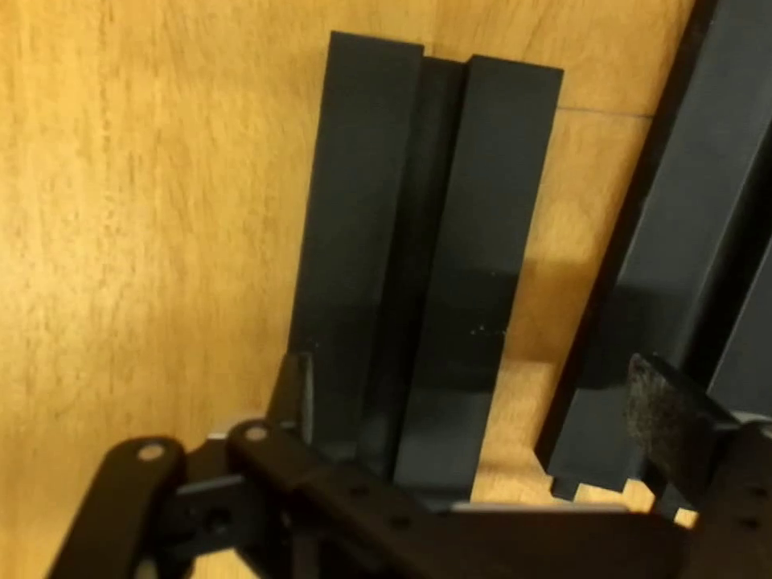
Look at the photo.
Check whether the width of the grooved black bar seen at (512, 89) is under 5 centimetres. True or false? true
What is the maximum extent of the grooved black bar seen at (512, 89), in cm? 13.3 centimetres
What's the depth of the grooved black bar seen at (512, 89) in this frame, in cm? 16.1 centimetres
